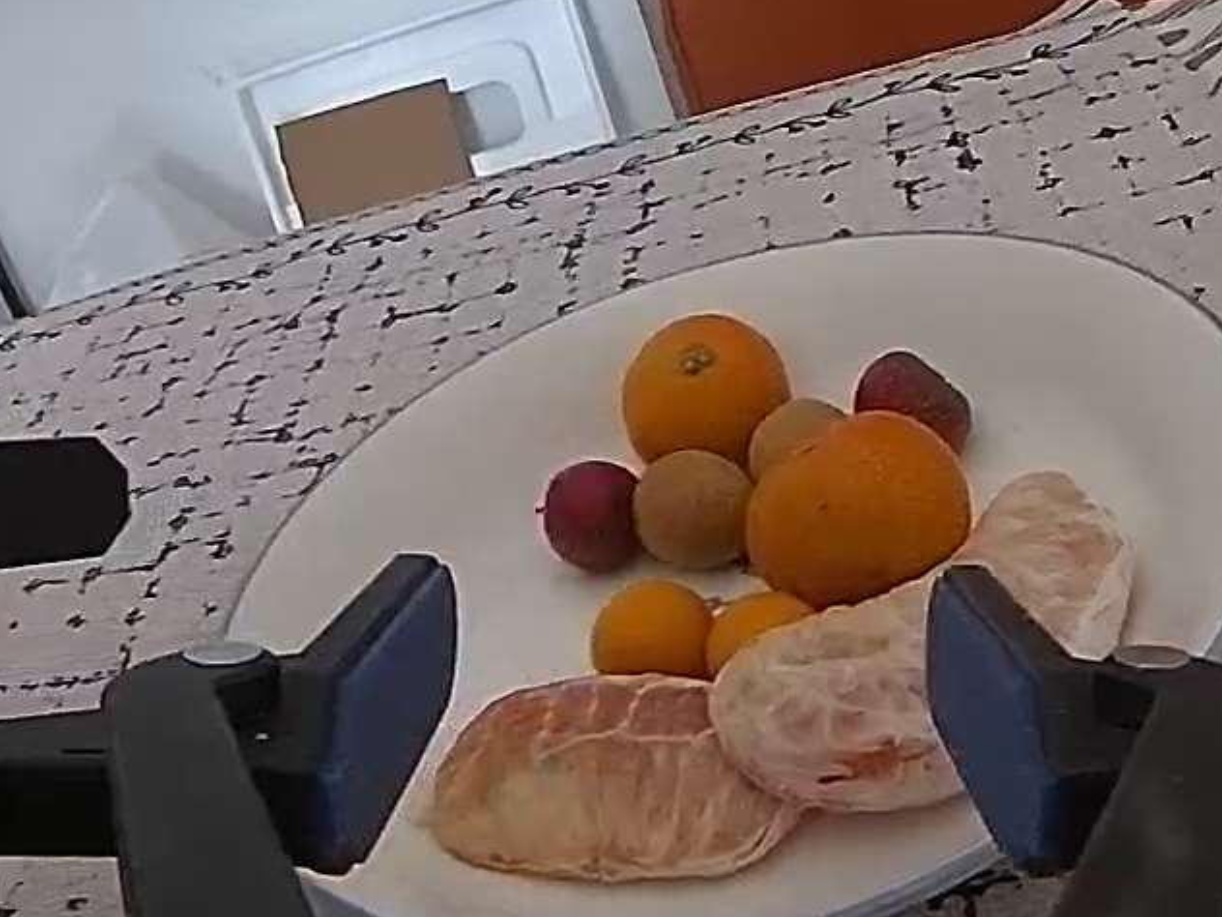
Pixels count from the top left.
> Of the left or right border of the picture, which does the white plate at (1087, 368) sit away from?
left
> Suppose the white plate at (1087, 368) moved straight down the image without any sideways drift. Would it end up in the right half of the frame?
yes
